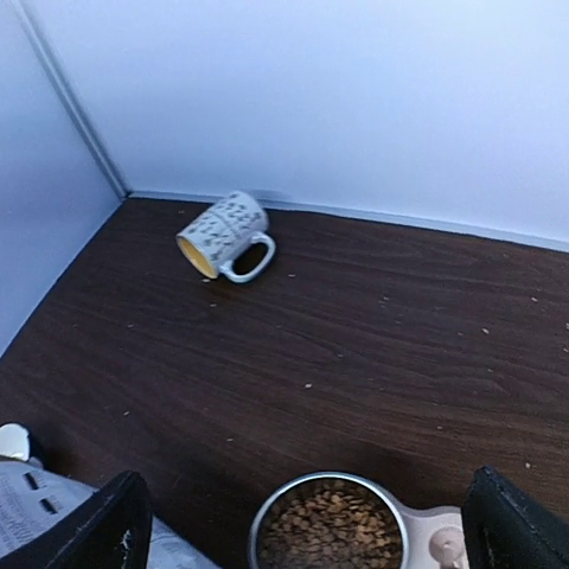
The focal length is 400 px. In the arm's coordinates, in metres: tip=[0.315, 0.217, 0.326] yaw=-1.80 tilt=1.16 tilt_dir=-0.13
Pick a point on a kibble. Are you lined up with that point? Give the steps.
Kibble: at (330, 522)
Going straight down, the gripper lands at: (377, 553)
Offset right in the image ≈ -0.040 m
Offset up in the image ≈ 0.031 m
Image right, in the arm's axes = (cos(yaw), sin(yaw)) = (cos(-1.80), sin(-1.80)) = (-0.227, -0.974)
Image up, in the arm's axes = (-sin(yaw), cos(yaw)) = (0.974, -0.227)
Move = offset right × image right + offset up × image up = -0.040 × (-0.227, -0.974) + 0.031 × (0.974, -0.227) = (0.039, 0.032) m
Goal = tip + move = (0.315, 0.217) + (0.039, 0.032) = (0.354, 0.249) m
Distance to move = √(0.039² + 0.032²) = 0.050 m
Lined up (within 0.02 m)? 0.050 ≥ 0.02, so no
